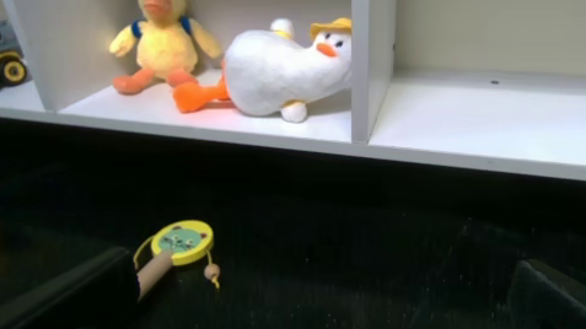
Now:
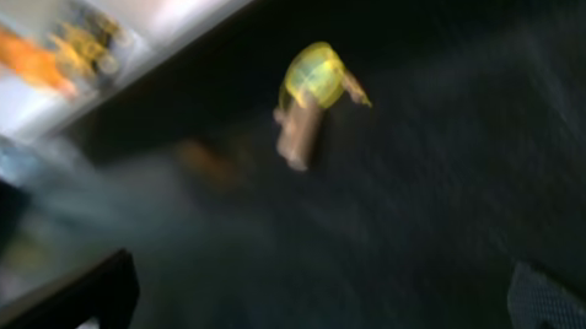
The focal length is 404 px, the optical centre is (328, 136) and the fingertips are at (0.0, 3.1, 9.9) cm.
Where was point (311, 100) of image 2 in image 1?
[167, 257]
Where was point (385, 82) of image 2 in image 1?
[240, 278]
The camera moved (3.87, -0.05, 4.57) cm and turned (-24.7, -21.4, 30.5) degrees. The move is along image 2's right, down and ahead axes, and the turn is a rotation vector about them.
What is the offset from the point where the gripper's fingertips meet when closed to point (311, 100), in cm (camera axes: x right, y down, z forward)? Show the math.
In image 1: (167, 257)
Lens distortion: small
With the camera's turn undone = (167, 257) rotated by (24.7, 21.4, -30.5) degrees = (356, 103)
Disparity in x = 356 − 311 = 45 px
Pixels from centre = 356 − 328 = 28 px
Depth = (focal length × move right − pixels from centre × move ahead) ÷ disparity = (404 × 3.87 − 28 × 4.57) ÷ 45 = (1563.48 − 127.96) ÷ 45 = 1435.52 ÷ 45 = 31.9 cm
Right of the camera = (x − centre x) × depth ÷ focal length = (311 − 328) × 31.9 ÷ 404 = -1.3 cm
Down from the camera = (y − centre y) × depth ÷ focal length = (100 − 136) × 31.9 ÷ 404 = -2.8 cm
From the fingertips = (right, down, depth) − fingertips = (-1.3, -2.8, 31.9) − (0.0, 3.1, 9.9) = (-1.3, -5.9, 22.0) cm
If I closed now, would that point be between the fingertips? no
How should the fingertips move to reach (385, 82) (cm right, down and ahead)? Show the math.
In image 1: (240, 278)
Lens distortion: small
With the camera's turn undone = (240, 278) rotated by (24.7, 21.4, -30.5) degrees = (424, 89)
Disparity in x = 424 − 385 = 39 px
Pixels from centre = 424 − 328 = 96 px
Depth = (focal length × move right − pixels from centre × move ahead) ÷ disparity = (404 × 3.87 − 96 × 4.57) ÷ 39 = (1563.48 − 438.72) ÷ 39 = 1124.76 ÷ 39 = 28.8 cm
Right of the camera = (x − centre x) × depth ÷ focal length = (385 − 328) × 28.8 ÷ 404 = 4.1 cm
Down from the camera = (y − centre y) × depth ÷ focal length = (82 − 136) × 28.8 ÷ 404 = -3.8 cm
From the fingertips = (right, down, depth) − fingertips = (4.1, -3.8, 28.8) − (0.0, 3.1, 9.9) = (4.1, -6.9, 18.9) cm
If I closed now, would that point be between the fingertips? no
